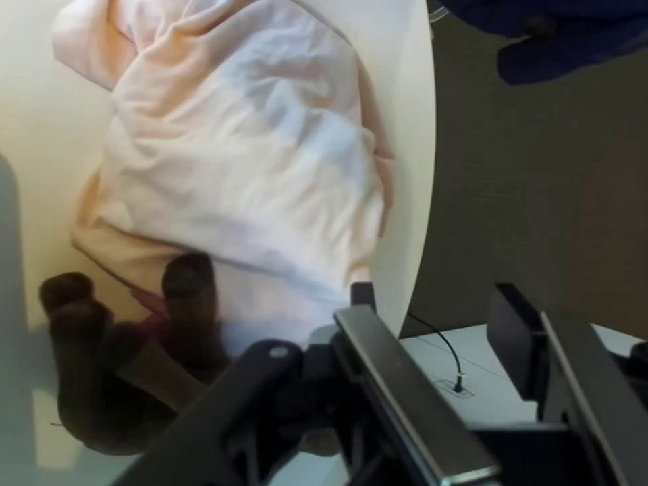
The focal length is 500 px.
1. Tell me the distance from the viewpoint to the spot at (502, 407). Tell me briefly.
1.66 m or so.
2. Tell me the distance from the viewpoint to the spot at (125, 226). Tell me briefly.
0.32 m or so.
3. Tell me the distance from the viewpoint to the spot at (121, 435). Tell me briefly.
0.32 m or so.
